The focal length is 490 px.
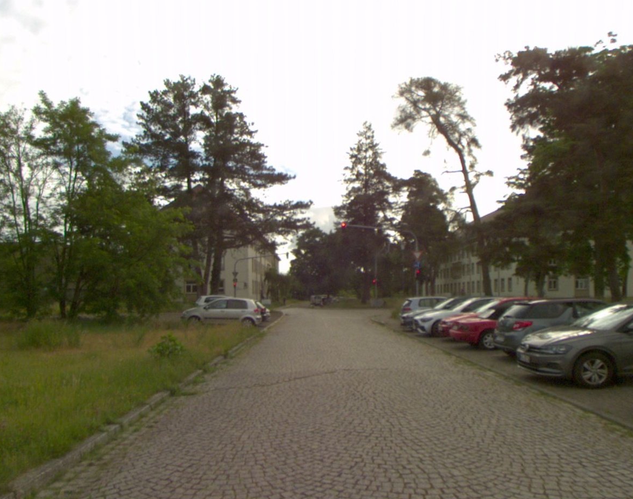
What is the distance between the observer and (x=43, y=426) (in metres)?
5.14

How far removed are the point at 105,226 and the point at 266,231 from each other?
20.7 m

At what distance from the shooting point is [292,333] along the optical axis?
70.1ft

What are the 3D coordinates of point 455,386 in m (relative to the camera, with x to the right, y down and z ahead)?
(2.49, 2.46, 8.63)

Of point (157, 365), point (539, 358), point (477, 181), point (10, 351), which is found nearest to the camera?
point (539, 358)

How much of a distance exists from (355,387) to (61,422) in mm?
4624

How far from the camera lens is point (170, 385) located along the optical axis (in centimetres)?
832

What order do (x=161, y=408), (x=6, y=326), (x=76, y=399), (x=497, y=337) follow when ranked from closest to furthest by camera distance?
(x=76, y=399) → (x=161, y=408) → (x=497, y=337) → (x=6, y=326)

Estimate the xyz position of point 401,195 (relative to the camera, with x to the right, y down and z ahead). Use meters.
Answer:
(11.17, -6.97, 66.68)

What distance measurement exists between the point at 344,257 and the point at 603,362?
6024 cm

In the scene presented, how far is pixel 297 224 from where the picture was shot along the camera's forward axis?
41984 mm

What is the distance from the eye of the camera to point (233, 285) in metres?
71.5

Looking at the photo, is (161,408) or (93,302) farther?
(93,302)

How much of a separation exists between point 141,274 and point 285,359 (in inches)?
415

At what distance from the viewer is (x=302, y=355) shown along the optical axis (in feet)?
43.3

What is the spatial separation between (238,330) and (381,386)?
480 inches

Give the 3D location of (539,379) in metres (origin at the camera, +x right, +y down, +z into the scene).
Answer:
(3.84, 2.26, 8.34)

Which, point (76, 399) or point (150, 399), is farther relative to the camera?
point (150, 399)

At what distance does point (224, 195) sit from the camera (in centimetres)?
4406

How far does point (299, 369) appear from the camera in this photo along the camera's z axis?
10803 mm

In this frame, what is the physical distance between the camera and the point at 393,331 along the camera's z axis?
2163 cm

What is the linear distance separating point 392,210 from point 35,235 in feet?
179

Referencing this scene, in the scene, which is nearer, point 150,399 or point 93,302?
point 150,399
